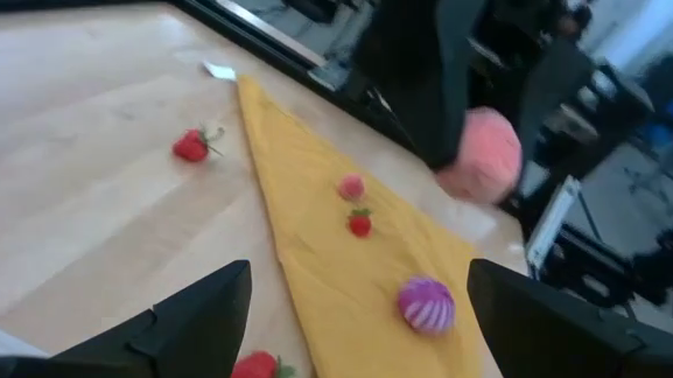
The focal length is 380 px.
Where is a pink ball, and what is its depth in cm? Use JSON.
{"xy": [479, 180], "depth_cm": 12.2}
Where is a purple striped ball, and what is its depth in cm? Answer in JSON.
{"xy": [425, 299], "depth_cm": 34.3}
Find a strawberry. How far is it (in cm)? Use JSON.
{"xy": [360, 223], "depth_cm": 41.7}
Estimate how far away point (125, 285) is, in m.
0.27
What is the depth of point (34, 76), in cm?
37.7
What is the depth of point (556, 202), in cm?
58.2
